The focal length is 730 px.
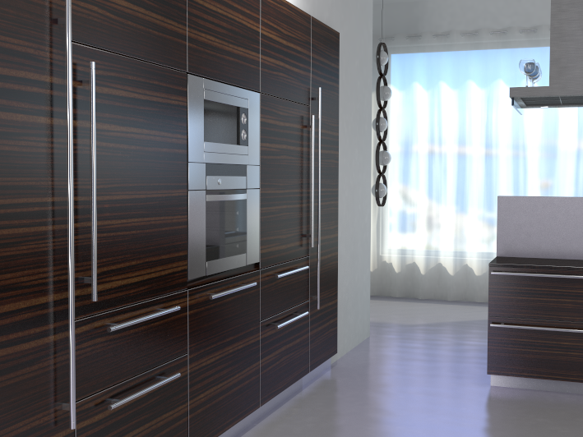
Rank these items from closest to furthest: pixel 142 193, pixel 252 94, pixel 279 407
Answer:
pixel 142 193, pixel 252 94, pixel 279 407

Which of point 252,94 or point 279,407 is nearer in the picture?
point 252,94

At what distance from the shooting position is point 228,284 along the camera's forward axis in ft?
12.5

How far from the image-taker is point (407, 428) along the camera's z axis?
4.12 meters

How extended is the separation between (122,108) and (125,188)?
32cm

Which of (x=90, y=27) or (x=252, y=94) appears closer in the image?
(x=90, y=27)

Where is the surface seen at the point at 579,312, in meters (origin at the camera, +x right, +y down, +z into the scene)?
(1.88, 0.62, 4.65)

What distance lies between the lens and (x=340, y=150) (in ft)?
18.6

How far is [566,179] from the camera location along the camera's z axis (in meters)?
7.83

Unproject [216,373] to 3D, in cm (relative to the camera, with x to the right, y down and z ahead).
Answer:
(-37, 78, 372)

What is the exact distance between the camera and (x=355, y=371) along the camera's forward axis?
535cm

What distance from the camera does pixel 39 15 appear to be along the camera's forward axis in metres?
2.49

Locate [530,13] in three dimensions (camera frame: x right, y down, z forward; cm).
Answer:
(266, -229, 795)

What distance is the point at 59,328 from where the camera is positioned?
2.62 metres

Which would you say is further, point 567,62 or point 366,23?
point 366,23

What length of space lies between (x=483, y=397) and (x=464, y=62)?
4662 mm

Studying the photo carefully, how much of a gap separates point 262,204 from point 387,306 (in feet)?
13.8

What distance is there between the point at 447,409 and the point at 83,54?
119 inches

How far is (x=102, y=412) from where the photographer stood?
9.38 ft

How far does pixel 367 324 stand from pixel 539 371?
1959mm

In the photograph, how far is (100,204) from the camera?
2.82 m

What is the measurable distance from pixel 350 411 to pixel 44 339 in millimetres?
2354

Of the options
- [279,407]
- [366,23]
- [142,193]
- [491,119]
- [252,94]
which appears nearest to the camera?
[142,193]
